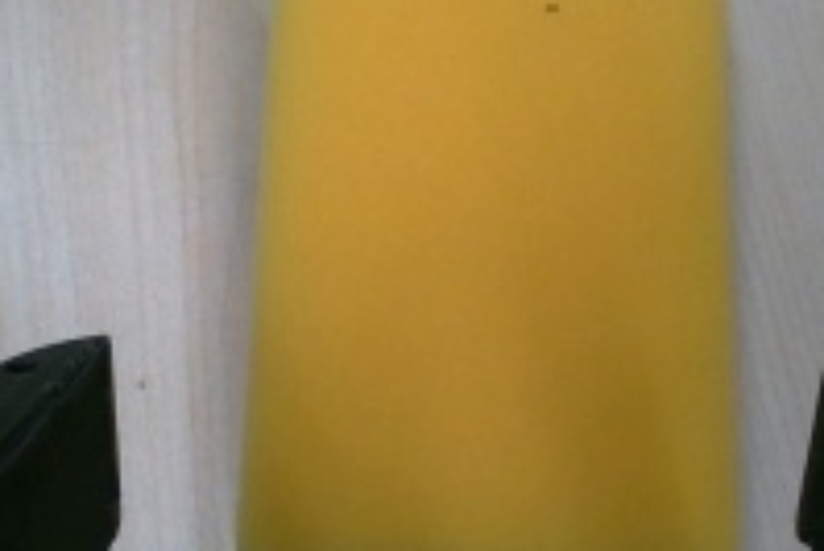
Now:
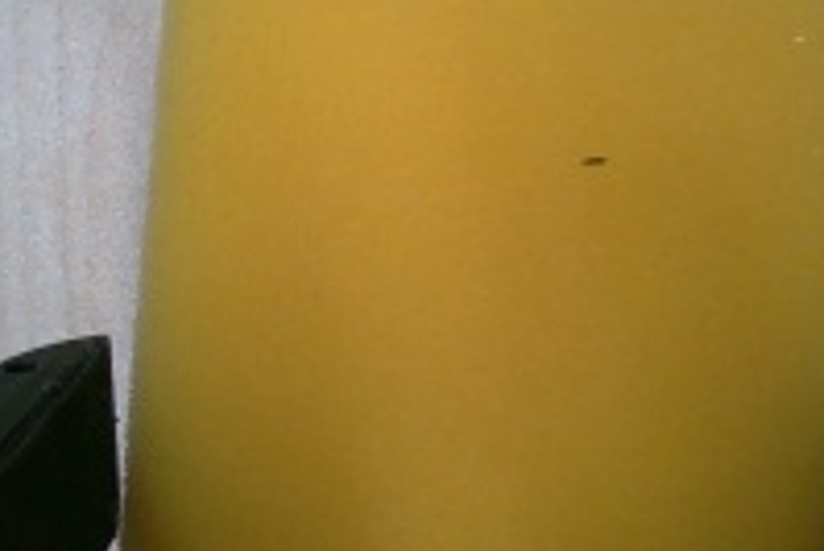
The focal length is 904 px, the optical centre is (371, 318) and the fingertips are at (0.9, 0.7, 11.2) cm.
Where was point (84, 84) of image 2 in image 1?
[189, 35]
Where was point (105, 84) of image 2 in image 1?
[203, 33]
